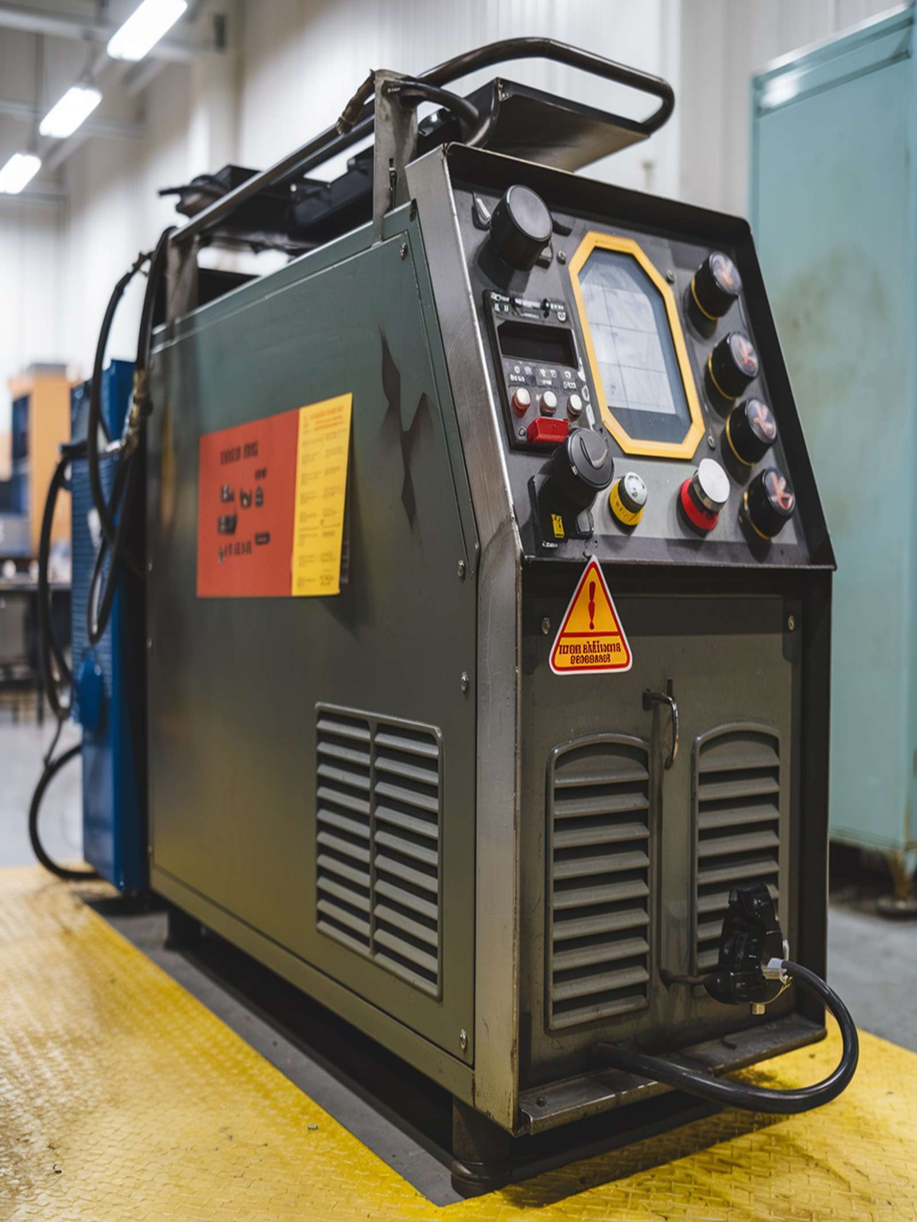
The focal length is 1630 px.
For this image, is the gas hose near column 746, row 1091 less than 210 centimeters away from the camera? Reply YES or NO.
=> YES
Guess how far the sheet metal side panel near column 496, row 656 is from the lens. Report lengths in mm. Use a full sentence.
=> Relative to the camera, the sheet metal side panel near column 496, row 656 sits at a depth of 1388 millimeters.
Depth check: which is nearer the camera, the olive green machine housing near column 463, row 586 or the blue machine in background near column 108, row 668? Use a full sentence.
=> Of the olive green machine housing near column 463, row 586 and the blue machine in background near column 108, row 668, the camera is closer to the olive green machine housing.
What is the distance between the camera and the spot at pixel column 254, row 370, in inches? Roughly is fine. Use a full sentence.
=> Measured from the camera, the spot at pixel column 254, row 370 is 69 inches away.
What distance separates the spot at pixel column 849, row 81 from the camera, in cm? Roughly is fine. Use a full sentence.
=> The range from the camera to the spot at pixel column 849, row 81 is 226 centimeters.
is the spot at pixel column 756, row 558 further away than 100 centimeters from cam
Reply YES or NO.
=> YES
